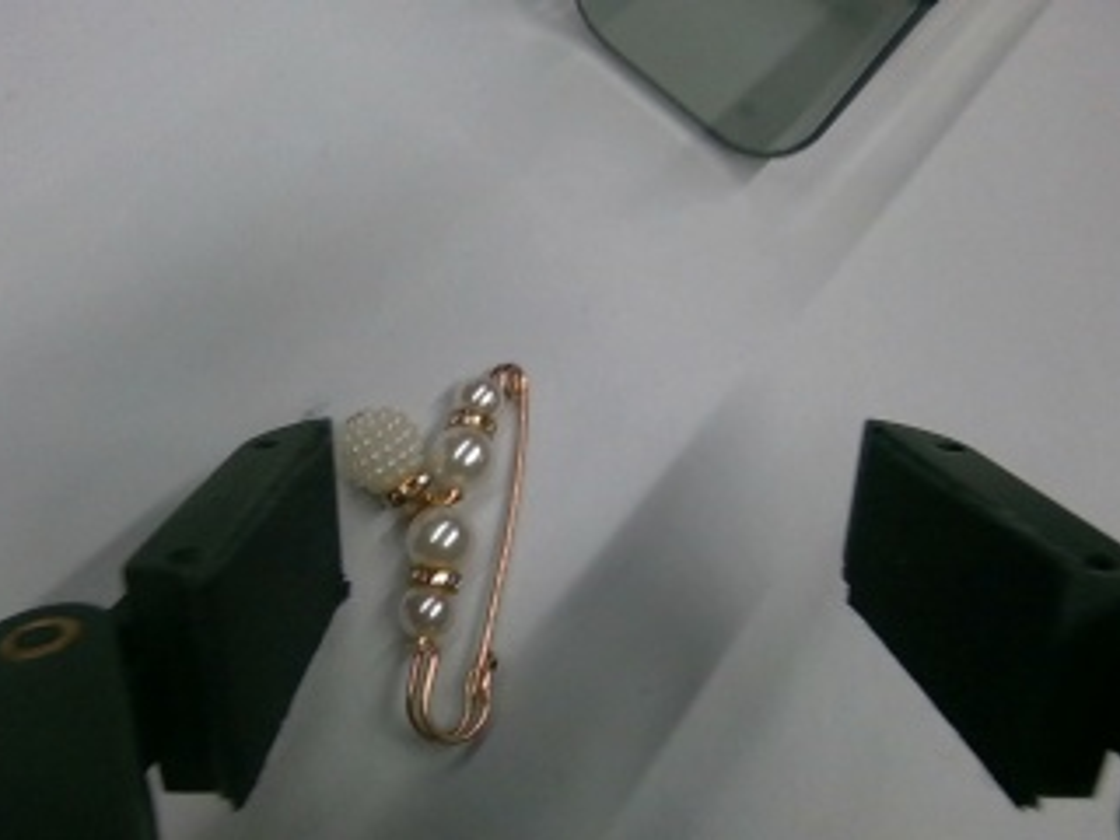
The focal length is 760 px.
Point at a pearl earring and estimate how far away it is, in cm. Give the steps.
Position in the image: (418, 474)
Edges: (435, 435), (435, 740)
Size in the image = 740 − 435 = 305 px
Real size ≈ 4.4 cm
Distance = focal length × real size ÷ size in the image = 760 × 4.4 ÷ 305 = 11.0 cm
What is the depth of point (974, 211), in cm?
16.8
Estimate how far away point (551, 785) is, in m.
0.106
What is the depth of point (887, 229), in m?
0.160
